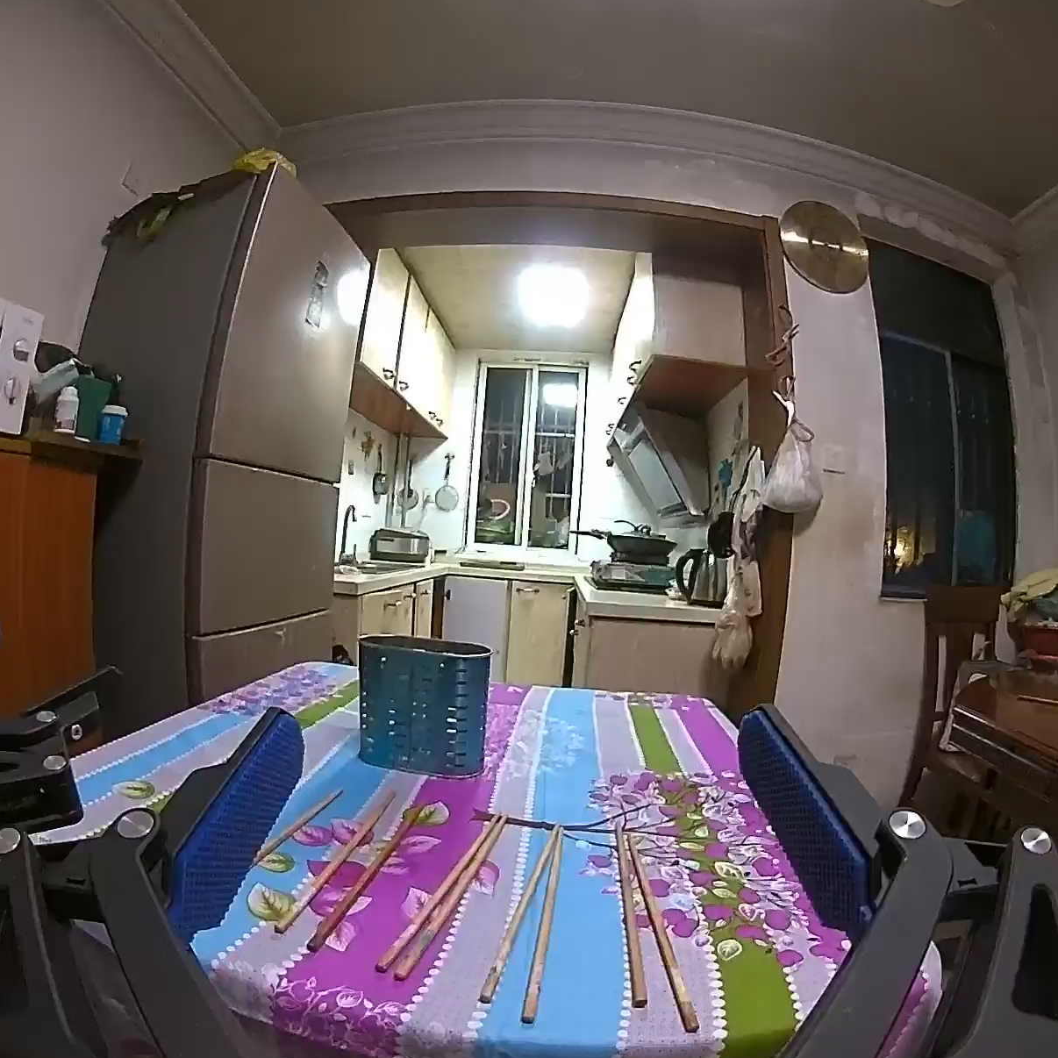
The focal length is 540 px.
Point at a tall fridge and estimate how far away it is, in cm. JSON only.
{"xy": [213, 312], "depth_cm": 92.3}
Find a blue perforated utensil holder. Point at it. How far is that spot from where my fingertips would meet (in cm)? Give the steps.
Where the fingertips would meet: pixel (519, 701), depth ≈ 12.9 cm
Blue perforated utensil holder: pixel (423, 692), depth ≈ 55.5 cm
Forward = object depth − fingertip depth = 55.5 − 12.9 = 42.6 cm
Right of the fingertips ≈ -9.8 cm
Down from the fingertips ≈ 11.2 cm
Straight-line distance = √(forward² + right² + down²) = √(42.6² + (-9.8)² + 11.2²) = 45.1 cm
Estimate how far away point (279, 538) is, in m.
1.180
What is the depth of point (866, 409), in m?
1.441
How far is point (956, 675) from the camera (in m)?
1.335
